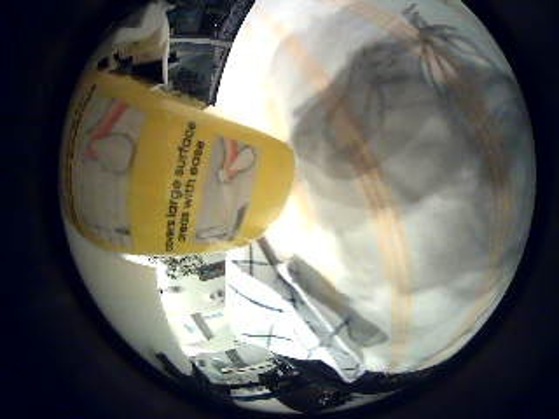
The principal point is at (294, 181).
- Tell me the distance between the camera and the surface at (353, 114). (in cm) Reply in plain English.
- The depth is 7.3 cm.
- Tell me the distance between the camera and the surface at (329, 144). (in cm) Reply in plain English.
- The depth is 9.0 cm.
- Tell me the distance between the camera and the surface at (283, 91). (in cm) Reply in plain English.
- The depth is 12.7 cm.
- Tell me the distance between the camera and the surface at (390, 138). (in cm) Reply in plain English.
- The depth is 5.9 cm.
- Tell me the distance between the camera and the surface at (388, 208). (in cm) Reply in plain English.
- The depth is 6.1 cm.
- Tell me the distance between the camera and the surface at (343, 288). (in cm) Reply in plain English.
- The depth is 8.2 cm.
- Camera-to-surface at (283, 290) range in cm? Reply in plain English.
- Close to 10.7 cm.
